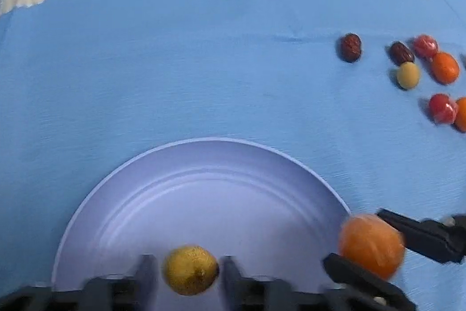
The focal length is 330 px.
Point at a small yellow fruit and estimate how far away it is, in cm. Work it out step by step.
Pixel: (190, 266)
Opposite edges: (191, 245), (191, 295)
Apparent size = 295 - 245 = 50 px
Actual size ≈ 2.2 cm
Distance = focal length * actual size / apparent size = 330 * 2.2 / 50 = 14.5 cm
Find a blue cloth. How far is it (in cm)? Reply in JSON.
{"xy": [141, 53], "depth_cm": 29.1}
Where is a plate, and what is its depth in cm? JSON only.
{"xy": [242, 199], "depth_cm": 22.3}
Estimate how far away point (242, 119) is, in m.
0.263
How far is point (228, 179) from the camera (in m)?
0.227
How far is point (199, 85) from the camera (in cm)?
27.7
